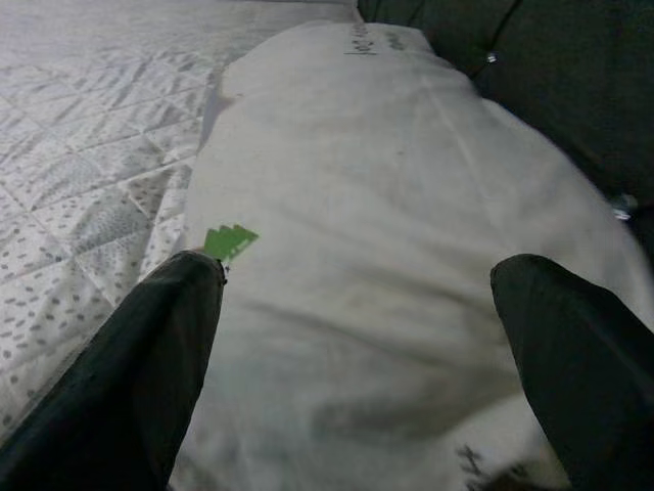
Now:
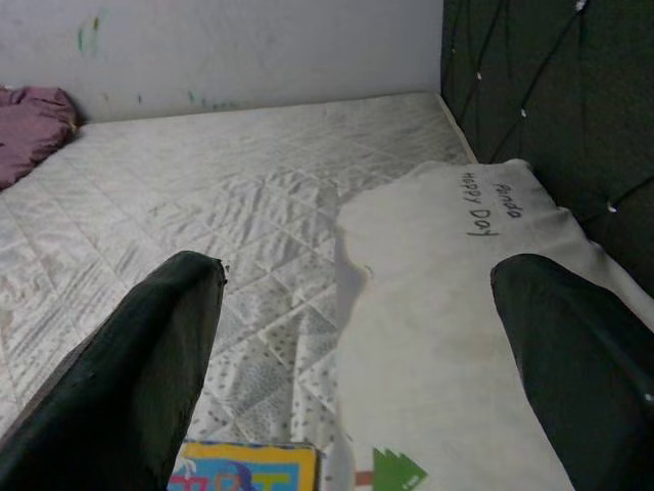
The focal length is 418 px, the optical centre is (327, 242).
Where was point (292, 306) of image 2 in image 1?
[163, 163]
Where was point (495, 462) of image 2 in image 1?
[330, 215]
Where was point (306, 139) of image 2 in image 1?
[206, 27]
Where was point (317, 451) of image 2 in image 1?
hidden
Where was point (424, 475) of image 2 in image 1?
[255, 237]
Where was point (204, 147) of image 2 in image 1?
[85, 22]
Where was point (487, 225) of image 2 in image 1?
[367, 49]
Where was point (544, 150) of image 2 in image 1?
[438, 16]
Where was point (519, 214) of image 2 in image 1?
[401, 48]
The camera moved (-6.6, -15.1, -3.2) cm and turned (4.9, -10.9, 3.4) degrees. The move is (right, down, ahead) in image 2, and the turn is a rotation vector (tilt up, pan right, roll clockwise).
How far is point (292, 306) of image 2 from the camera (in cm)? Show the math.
Same point in image 1: (163, 163)
Lens distortion: small
With the camera's turn undone = (163, 163) rotated by (-4.9, 10.9, -3.4) degrees = (248, 210)
Parallax in y = 210 - 306 = -96 px
Pixels from centre = 210 - 242 = -32 px
Depth = (focal length * move down - pixels from centre * move ahead) / parallax = (418 * (-15.1) - (-32) * (-3.2)) / (-96) = (-6311.8 - 102.4) / (-96) = -6414.2 / (-96) = 66.8 cm
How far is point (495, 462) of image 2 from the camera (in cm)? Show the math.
Same point in image 1: (330, 215)
Lens distortion: small
With the camera's turn undone = (330, 215) rotated by (-4.9, 10.9, -3.4) degrees = (410, 248)
Parallax in y = 248 - 462 = -214 px
Pixels from centre = 248 - 242 = 6 px
Depth = (focal length * move down - pixels from centre * move ahead) / parallax = (418 * (-15.1) - 6 * (-3.2)) / (-214) = (-6311.8 - (-19.2)) / (-214) = -6292.6 / (-214) = 29.4 cm
